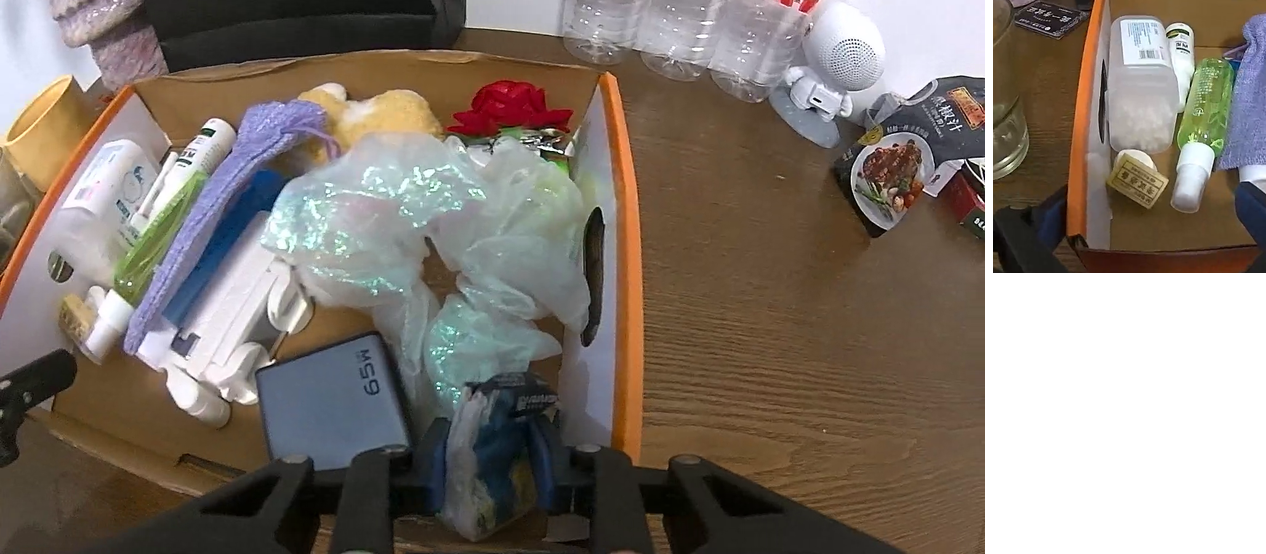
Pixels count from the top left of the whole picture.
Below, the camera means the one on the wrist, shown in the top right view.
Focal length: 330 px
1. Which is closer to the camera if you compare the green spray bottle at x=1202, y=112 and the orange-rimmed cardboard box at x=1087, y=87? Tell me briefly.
Going with the orange-rimmed cardboard box.
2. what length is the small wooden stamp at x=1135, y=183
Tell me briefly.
It's about 3.2 cm long.
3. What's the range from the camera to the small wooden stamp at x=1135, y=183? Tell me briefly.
Its depth is about 19.2 cm.
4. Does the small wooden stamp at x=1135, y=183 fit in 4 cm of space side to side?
Yes.
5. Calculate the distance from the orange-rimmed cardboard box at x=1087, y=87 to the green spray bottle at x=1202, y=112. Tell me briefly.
~8.6 cm
